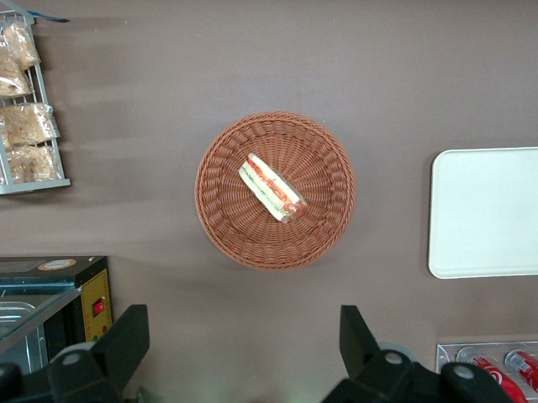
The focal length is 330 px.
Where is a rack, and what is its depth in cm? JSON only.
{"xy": [29, 186], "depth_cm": 52.6}
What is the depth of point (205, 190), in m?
0.576
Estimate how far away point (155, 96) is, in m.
0.599
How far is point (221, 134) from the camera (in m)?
0.569
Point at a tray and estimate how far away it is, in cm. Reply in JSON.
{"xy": [484, 189], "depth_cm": 64.0}
